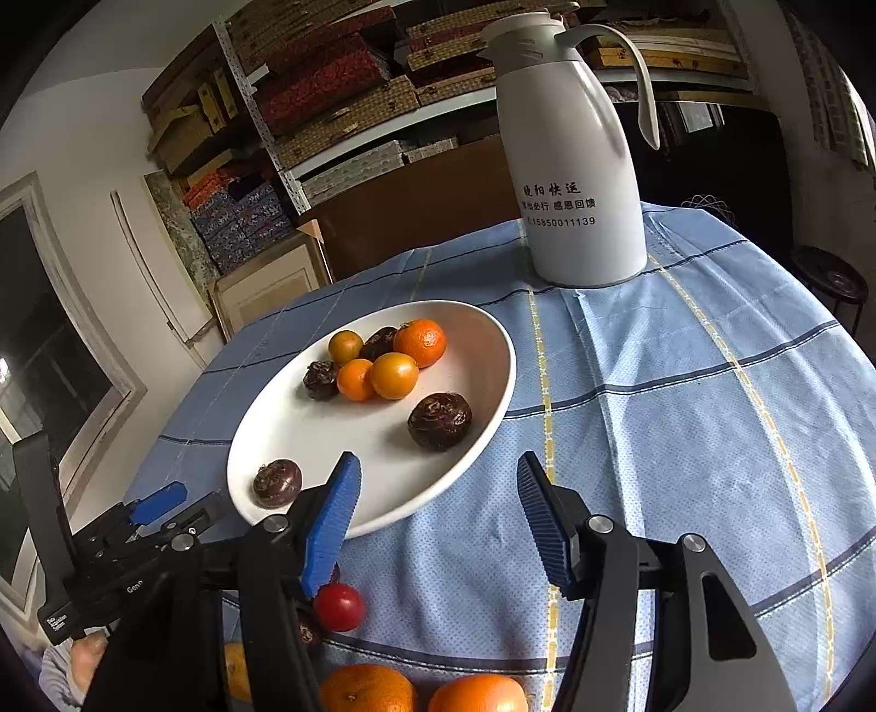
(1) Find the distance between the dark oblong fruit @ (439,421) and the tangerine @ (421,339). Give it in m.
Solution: It's about 0.090 m.
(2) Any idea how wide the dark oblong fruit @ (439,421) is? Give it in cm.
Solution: 4.2 cm
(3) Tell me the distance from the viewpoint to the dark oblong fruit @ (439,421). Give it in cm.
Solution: Around 21.1 cm.
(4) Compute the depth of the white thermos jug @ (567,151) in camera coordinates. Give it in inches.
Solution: It's roughly 9.5 in from the lens.
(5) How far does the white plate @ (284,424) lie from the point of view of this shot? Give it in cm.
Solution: The white plate @ (284,424) sits about 30.5 cm away.
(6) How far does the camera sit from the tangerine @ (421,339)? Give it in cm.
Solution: I'd estimate 27.8 cm.
